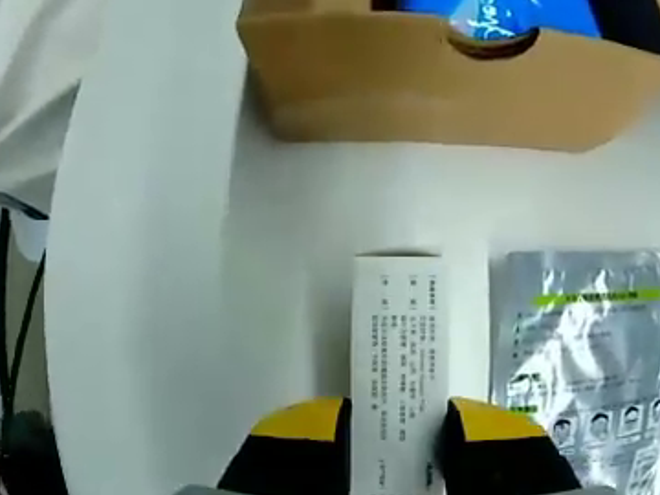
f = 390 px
1. Determine the distance from the white leaflet at (x=395, y=413) to the silver pouch at (x=585, y=360).
A. 12.2 cm
B. 7.9 cm
A
2. At what distance from the camera does the white leaflet at (x=395, y=413) appear?
A. 4.0 cm
B. 9.6 cm
C. 14.9 cm
D. 6.2 cm
B
3. Which is nearer in depth, the spot at pixel (x=351, y=68) or the silver pouch at (x=585, y=360)?
A. the silver pouch at (x=585, y=360)
B. the spot at pixel (x=351, y=68)
B
4. quick q: the spot at pixel (x=195, y=217) under 10 cm from the cam?
A. No
B. Yes
A
